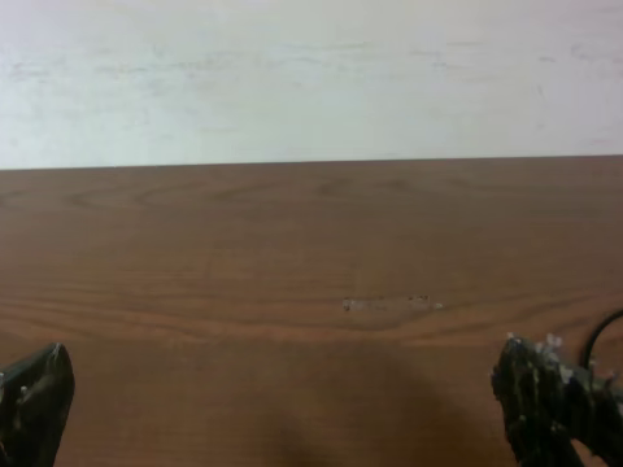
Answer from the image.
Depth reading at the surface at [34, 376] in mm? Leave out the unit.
75

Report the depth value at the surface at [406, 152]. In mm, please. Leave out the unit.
600

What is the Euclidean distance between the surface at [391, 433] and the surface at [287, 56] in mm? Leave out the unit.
445

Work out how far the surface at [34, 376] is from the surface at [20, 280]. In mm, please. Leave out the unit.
389

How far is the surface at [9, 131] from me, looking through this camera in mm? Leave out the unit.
576

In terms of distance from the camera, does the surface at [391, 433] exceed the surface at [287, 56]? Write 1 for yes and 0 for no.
0

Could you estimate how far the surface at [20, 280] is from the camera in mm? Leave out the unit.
387

